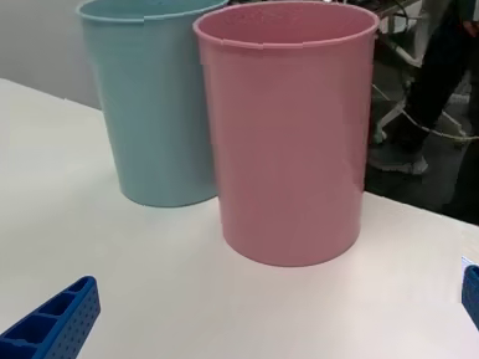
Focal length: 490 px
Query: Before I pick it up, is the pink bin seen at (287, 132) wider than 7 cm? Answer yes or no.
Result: yes
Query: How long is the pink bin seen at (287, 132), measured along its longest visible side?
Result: The length of the pink bin seen at (287, 132) is about 26.4 cm.
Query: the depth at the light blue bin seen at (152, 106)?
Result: Relative to the camera, the light blue bin seen at (152, 106) sits at a depth of 50.8 cm.
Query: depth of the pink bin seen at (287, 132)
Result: The depth of the pink bin seen at (287, 132) is 40.2 cm.
